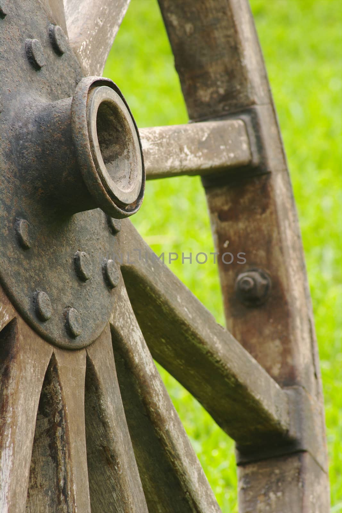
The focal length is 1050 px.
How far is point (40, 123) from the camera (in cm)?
74.9
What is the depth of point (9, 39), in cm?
75.4
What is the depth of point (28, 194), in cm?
74.8
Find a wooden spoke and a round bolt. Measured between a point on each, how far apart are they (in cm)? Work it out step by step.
Wooden spoke: pixel (200, 350), depth ≈ 93.0 cm
Round bolt: pixel (253, 287), depth ≈ 110.1 cm
Offset across the image ≈ 7.8 cm
Depth offset = 110.1 − 93.0 = 17.1 cm
Distance = √(offset across the image² + depth offset²) = √(7.8² + 17.1²) = 18.8 cm
